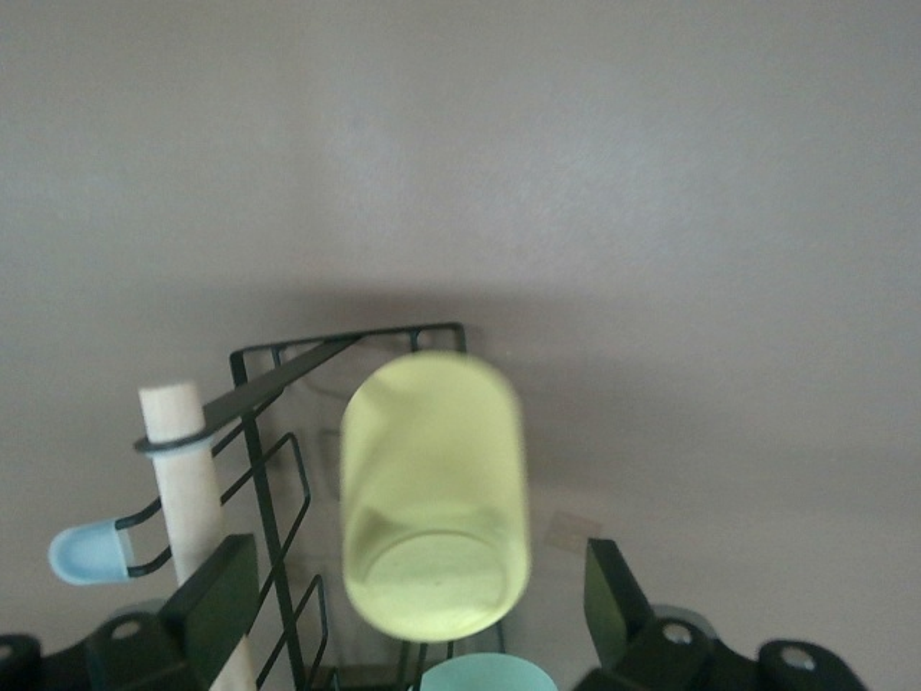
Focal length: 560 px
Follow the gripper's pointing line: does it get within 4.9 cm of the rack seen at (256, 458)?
No
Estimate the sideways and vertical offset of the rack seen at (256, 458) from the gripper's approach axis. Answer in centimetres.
It's 10.8 cm left and 2.3 cm down.
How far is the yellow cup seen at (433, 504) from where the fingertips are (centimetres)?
1.3 cm.
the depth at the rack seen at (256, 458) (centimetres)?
That's 32.2 cm.
